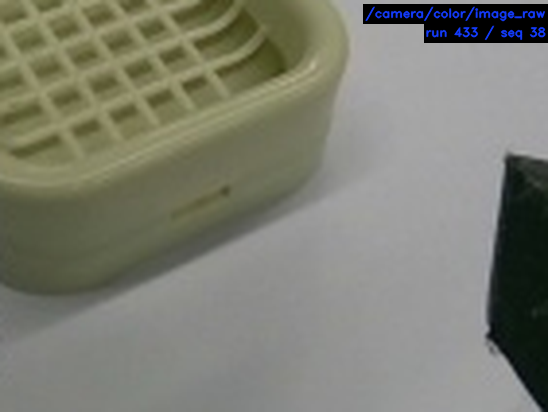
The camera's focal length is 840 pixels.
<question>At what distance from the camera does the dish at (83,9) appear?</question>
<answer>0.18m</answer>
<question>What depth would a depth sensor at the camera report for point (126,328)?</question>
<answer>0.16m</answer>
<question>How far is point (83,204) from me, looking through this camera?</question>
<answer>0.15m</answer>
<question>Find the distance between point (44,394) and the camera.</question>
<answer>0.15m</answer>
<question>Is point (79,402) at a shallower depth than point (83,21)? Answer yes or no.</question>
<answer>yes</answer>
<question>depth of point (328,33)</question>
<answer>0.17m</answer>
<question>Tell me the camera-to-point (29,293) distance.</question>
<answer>0.16m</answer>
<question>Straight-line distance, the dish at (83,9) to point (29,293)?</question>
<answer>0.07m</answer>
